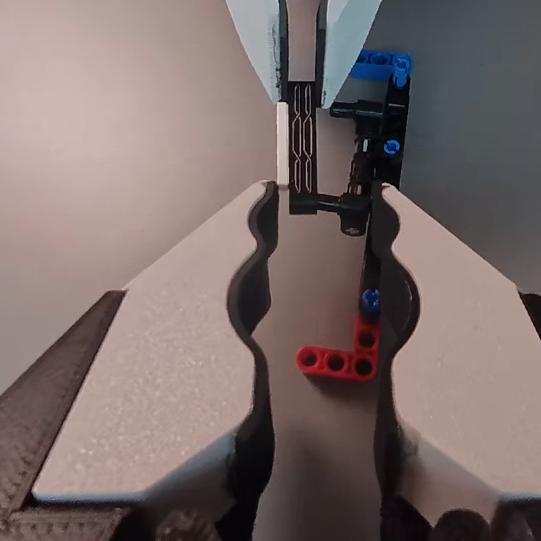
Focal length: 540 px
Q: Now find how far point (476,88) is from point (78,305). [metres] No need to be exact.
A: roughly 0.16 m
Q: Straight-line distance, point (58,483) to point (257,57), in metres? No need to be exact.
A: roughly 0.11 m
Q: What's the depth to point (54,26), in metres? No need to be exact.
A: roughly 0.23 m
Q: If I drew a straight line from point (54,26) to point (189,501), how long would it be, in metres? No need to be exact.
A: roughly 0.22 m
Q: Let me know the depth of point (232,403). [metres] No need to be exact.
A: roughly 0.08 m
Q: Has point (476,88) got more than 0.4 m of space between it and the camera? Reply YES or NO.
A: NO
